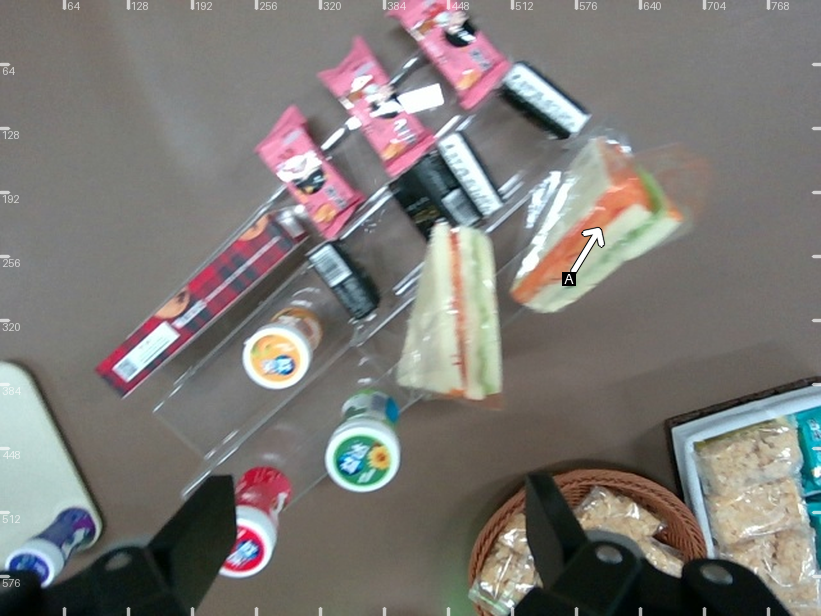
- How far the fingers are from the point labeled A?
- 251 millimetres
